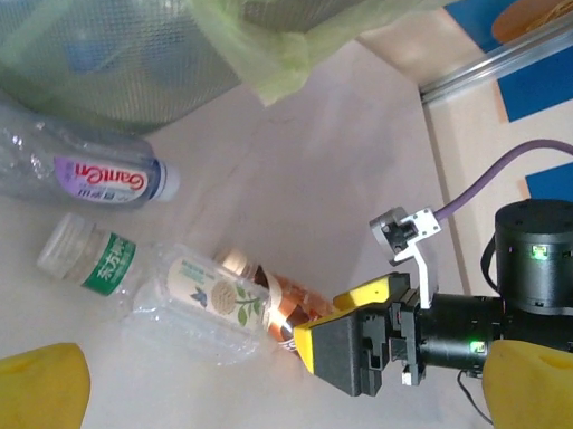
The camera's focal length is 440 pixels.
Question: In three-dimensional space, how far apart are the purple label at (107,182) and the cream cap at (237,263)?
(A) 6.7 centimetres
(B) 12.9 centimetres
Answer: B

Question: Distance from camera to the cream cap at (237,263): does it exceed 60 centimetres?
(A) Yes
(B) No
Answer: B

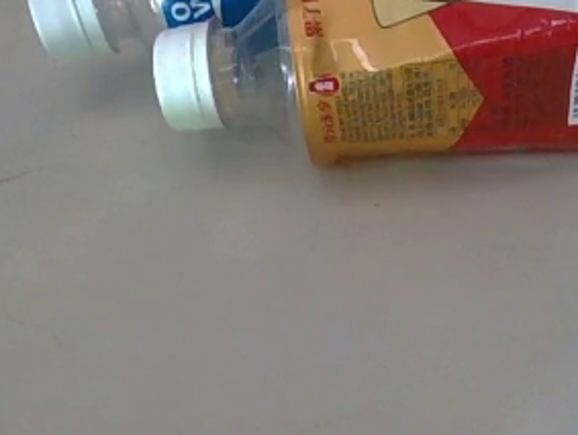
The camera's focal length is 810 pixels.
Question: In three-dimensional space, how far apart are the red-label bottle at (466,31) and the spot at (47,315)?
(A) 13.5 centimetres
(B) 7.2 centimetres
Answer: A

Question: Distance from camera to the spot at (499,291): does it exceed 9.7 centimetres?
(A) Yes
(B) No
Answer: A

